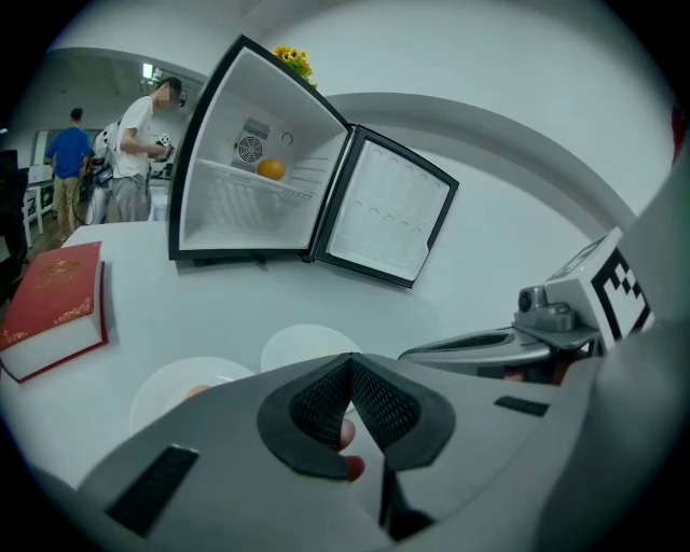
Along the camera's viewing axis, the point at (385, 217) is 526mm out.
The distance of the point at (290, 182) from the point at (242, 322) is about 534mm.
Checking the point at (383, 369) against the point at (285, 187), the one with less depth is the point at (383, 369).
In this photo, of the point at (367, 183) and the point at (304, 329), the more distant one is the point at (367, 183).
